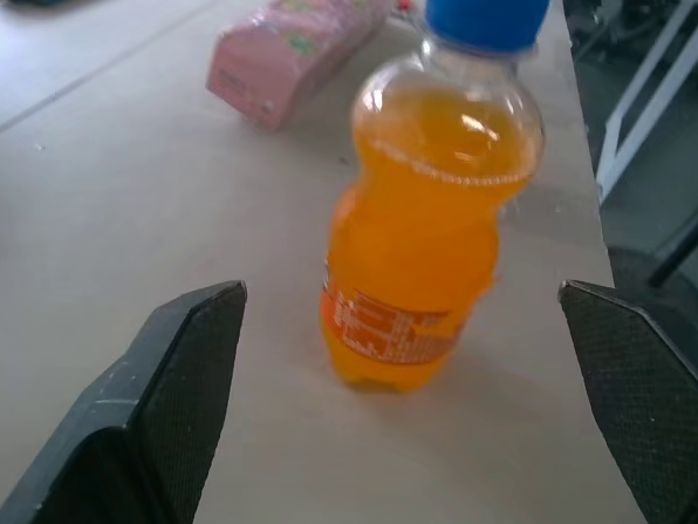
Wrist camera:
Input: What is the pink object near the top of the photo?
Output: It looks like a pink carton or box lying on its side.
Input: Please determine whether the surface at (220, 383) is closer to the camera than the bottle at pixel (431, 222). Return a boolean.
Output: True
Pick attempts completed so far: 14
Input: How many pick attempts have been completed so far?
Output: 14 pick attempts
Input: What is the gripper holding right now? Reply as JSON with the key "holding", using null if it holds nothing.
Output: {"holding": null}
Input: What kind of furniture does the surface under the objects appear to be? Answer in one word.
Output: Table
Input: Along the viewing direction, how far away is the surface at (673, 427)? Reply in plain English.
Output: The distance between the lens and the surface at (673, 427) is 65 millimeters.
